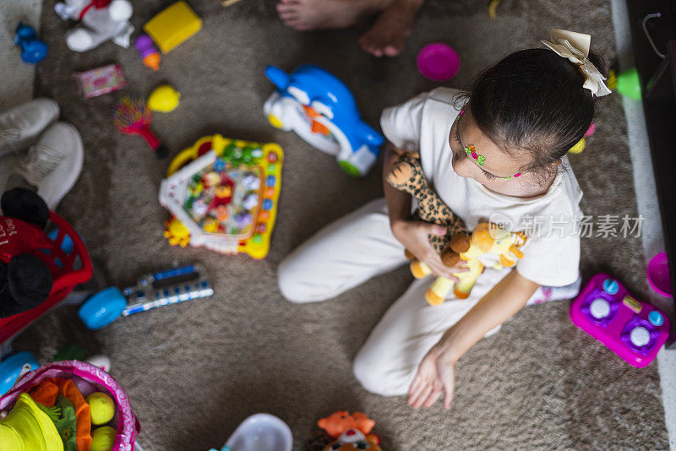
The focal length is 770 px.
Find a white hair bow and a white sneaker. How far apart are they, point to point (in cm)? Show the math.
White hair bow: pixel (578, 57), depth ≈ 93.5 cm
White sneaker: pixel (53, 163), depth ≈ 144.3 cm
Offset in the image plane ≈ 82.7 cm
Depth offset = 144.3 - 93.5 = 50.8 cm
Total distance = √(offset in the image plane² + depth offset²) = √(82.7² + 50.8²) = 97.1 cm
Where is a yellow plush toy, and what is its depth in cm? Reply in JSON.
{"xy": [471, 256], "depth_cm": 114.4}
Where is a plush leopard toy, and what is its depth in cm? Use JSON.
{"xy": [430, 213], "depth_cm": 117.8}
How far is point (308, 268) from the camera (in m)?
1.358
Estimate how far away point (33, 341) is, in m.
1.395
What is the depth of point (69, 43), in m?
1.533
